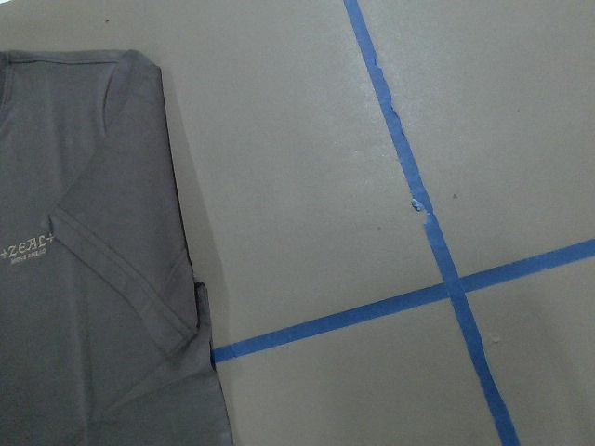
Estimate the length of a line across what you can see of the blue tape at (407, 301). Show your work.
True size ≈ 16.2 cm
Edge pixels: (213, 355), (445, 290)
Size in the image = √((445 - 213)² + (355 - 290)²) = 241 px
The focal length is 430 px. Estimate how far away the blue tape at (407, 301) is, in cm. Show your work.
Distance = focal length · true size / size in the image = 430 · 16.2 / 241 = 28.9 cm
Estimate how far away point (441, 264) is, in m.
0.281
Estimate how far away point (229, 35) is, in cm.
36.5
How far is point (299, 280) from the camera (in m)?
0.299
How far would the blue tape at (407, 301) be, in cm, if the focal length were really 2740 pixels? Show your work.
Distance = focal length · true size / size in the image = 2740 · 16.2 / 241 = 184.2 cm
